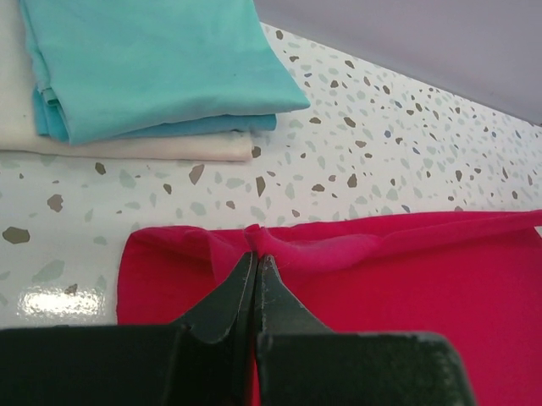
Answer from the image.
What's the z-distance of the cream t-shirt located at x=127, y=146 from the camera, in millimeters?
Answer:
approx. 316mm
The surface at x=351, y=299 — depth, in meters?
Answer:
approx. 0.370m
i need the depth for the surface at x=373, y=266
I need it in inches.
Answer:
approx. 15.8in
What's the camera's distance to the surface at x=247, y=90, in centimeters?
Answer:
approx. 31.7cm
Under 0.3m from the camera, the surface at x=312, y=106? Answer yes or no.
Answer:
no
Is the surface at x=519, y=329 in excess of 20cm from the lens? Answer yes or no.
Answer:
yes
